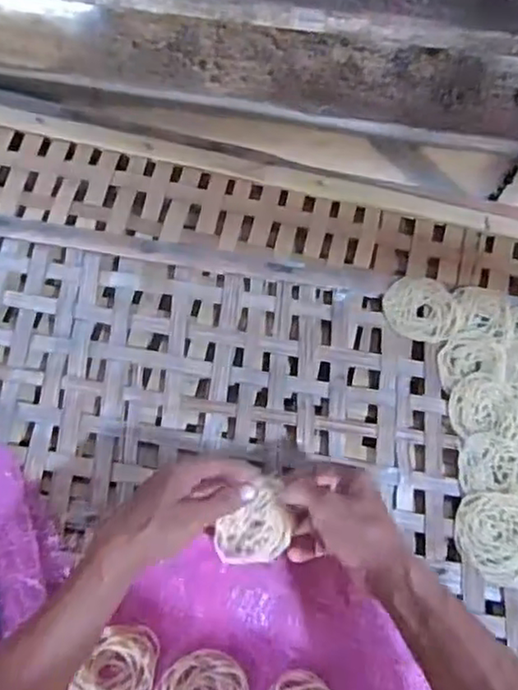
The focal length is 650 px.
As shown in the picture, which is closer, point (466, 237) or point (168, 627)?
point (168, 627)

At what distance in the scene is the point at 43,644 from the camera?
0.445m

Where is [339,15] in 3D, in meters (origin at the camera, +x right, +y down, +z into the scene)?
(0.087, -0.359, 0.687)

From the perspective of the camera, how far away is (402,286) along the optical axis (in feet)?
2.265

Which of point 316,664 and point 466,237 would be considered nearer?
point 316,664

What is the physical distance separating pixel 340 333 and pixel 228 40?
39.0cm

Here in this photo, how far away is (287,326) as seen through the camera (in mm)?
684

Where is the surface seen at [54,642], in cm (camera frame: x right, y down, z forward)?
(-14.0, 20.3, 45.1)

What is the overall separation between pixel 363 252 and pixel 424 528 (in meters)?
0.297

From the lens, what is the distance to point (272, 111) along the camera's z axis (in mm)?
760

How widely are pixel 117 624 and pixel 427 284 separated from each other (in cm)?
44.6

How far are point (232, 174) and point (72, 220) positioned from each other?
187mm

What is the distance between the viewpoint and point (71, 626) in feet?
1.505

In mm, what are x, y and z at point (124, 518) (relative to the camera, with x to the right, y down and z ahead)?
(-103, 131, 499)

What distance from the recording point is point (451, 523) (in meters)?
0.636

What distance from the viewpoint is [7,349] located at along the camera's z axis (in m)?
0.654

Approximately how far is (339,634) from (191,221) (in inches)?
17.26

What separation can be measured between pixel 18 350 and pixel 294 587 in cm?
35.3

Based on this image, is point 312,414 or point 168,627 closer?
point 168,627

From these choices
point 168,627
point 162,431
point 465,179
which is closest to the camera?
point 168,627

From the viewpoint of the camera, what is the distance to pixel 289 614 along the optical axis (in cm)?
58.1

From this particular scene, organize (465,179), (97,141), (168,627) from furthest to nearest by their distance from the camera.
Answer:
(465,179) > (97,141) > (168,627)

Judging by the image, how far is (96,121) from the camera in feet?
2.406
